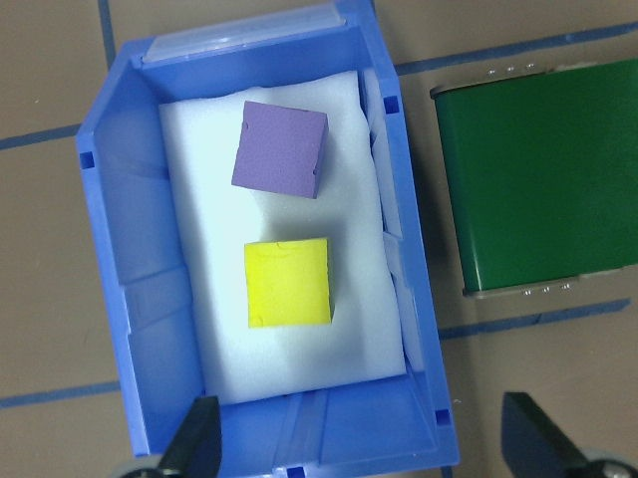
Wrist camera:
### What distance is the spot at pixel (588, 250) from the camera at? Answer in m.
about 0.334 metres

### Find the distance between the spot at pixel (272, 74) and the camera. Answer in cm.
about 37.5 centimetres

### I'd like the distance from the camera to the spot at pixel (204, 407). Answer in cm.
about 13.1 centimetres

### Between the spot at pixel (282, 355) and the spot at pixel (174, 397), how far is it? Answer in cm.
about 9.2 centimetres

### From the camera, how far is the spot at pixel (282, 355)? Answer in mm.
about 389 millimetres

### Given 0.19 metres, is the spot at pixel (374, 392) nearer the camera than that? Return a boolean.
false

